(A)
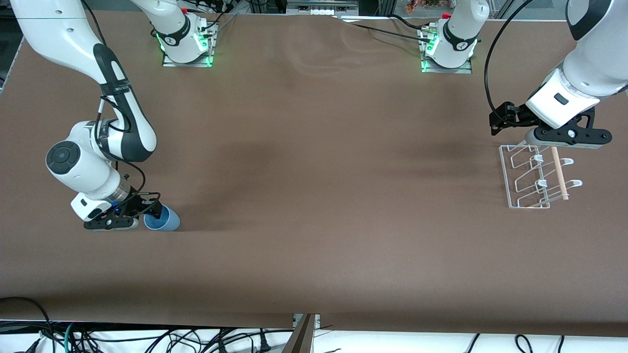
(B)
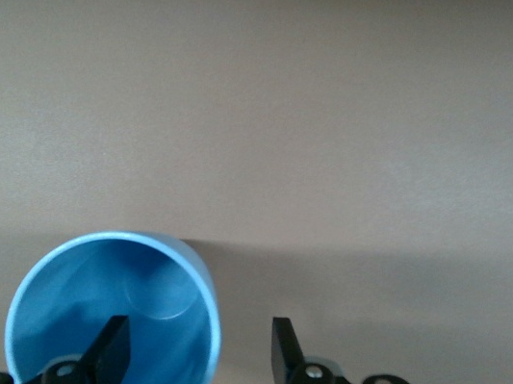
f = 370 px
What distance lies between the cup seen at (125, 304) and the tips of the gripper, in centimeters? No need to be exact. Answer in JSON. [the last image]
{"answer_cm": 8}

